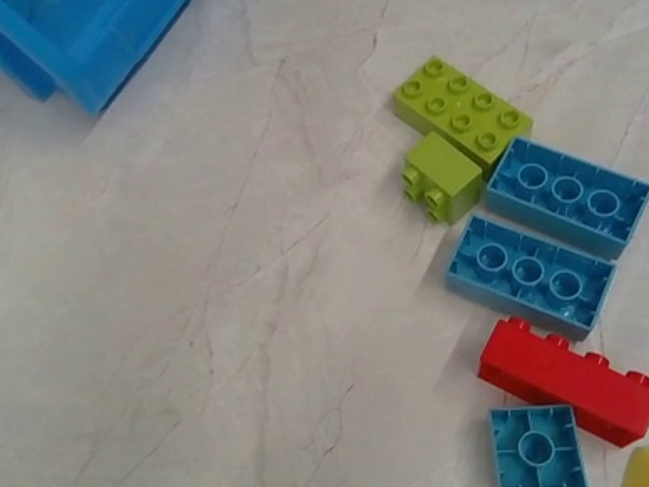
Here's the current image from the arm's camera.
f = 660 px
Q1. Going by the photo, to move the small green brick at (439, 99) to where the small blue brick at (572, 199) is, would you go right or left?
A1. right

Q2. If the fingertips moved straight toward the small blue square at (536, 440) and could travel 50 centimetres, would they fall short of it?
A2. nope

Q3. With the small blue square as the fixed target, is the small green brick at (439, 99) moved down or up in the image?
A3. down

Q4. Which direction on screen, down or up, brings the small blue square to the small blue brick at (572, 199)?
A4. up

